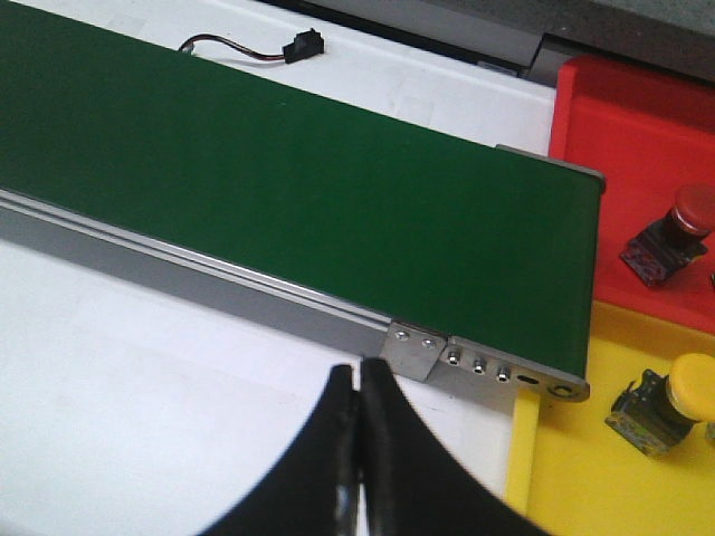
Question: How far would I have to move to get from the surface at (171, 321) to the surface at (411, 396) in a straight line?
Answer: 167 millimeters

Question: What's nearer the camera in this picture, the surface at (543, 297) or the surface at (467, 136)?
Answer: the surface at (543, 297)

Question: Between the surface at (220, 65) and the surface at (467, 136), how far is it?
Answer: 213 millimeters

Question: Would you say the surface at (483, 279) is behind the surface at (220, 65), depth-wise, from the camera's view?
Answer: no

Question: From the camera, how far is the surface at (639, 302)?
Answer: 372 millimeters

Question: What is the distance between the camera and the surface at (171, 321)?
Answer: 370 millimeters

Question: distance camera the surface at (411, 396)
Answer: 359 millimeters

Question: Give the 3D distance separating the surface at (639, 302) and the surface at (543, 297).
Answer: 93 millimeters

